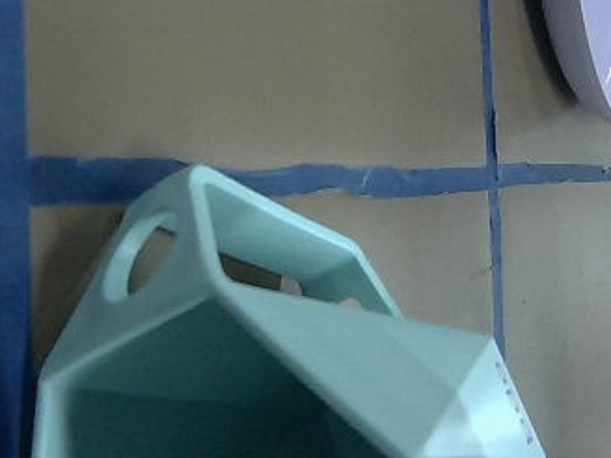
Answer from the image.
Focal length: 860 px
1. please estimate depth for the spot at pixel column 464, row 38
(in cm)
34.4 centimeters
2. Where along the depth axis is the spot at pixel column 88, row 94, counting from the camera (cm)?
18.1 centimeters
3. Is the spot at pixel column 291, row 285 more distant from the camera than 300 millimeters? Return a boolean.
False
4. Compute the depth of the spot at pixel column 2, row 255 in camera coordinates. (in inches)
6.4 inches
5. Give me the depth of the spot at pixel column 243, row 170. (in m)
0.224 meters
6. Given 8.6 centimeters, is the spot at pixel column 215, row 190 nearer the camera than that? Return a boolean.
False
